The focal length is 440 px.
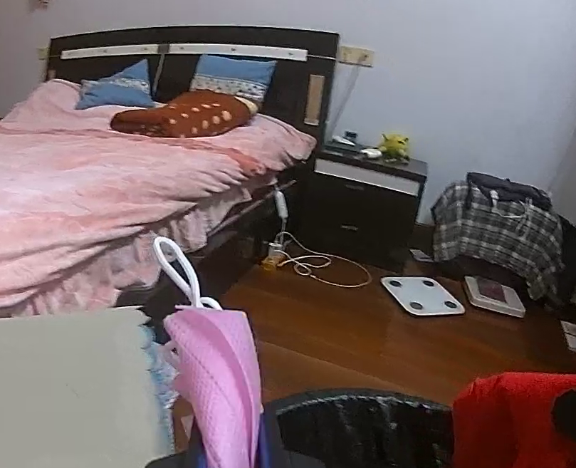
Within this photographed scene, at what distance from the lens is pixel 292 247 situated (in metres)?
2.000

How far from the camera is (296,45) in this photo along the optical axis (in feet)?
6.926

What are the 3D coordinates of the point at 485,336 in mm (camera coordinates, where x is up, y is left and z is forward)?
(-358, -770, 1533)

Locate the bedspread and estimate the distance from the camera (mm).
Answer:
(16, 206), 763 mm

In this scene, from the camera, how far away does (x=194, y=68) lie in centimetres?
225.1

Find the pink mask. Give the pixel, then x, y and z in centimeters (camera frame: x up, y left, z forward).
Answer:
[226, 456], at (-5.1, 1.3, 9.1)

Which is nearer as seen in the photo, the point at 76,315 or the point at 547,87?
the point at 76,315

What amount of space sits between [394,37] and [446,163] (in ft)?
2.200

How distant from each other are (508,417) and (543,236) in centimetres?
194.8

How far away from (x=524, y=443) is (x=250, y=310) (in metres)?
1.364

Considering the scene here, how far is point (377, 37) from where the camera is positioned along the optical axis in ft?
6.597

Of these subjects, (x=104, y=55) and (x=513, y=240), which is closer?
(x=513, y=240)

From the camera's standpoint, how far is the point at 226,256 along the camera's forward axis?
1462 mm

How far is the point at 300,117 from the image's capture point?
2.173m

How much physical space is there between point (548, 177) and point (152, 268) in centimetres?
188.7

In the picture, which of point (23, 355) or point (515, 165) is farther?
point (515, 165)

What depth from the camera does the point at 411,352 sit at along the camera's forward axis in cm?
137.7

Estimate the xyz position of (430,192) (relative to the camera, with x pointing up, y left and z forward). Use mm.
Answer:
(227, -719, 2142)

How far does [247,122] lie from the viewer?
1.976m
